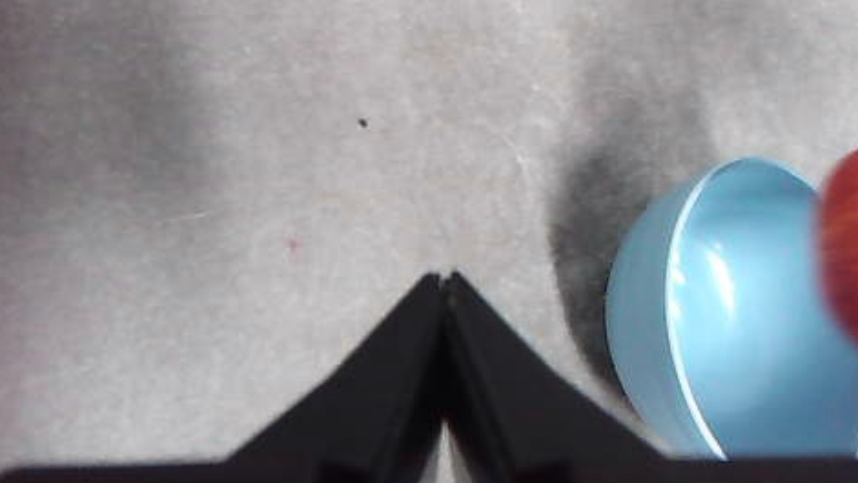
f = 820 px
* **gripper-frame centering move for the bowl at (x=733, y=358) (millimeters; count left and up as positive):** -124, -144
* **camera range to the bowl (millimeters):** 355
